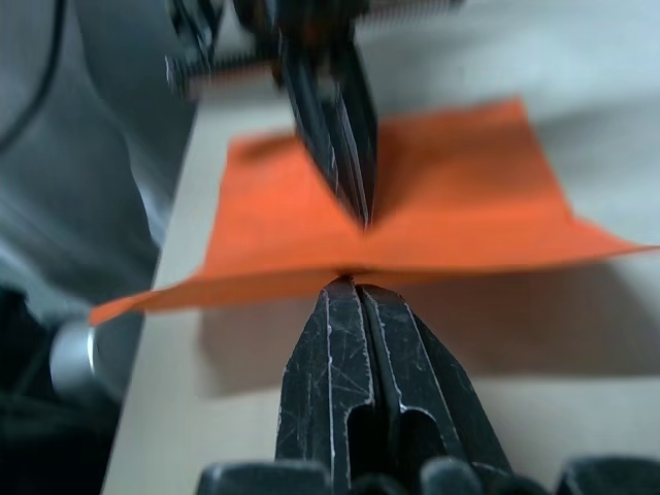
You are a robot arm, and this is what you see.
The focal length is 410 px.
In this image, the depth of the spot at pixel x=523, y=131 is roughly 18.0 cm.
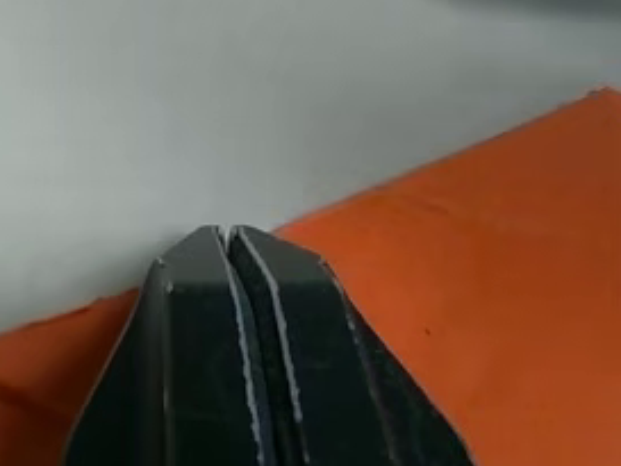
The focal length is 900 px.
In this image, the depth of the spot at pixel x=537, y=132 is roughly 12.6 cm.
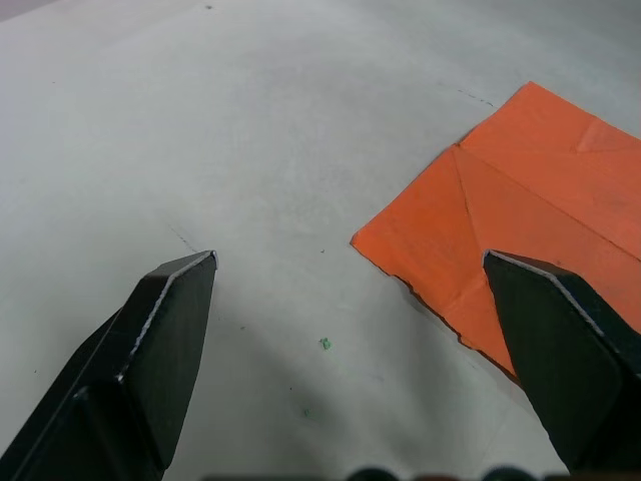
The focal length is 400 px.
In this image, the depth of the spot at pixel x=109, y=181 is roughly 15.4 cm.
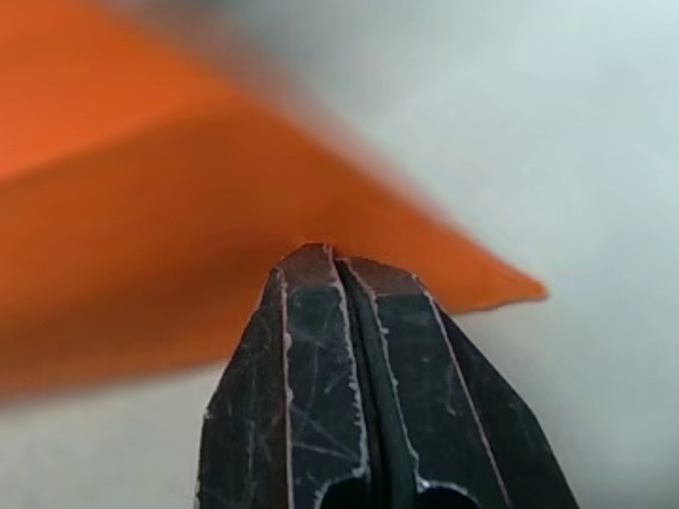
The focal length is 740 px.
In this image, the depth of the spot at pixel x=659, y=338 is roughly 11.5 cm.
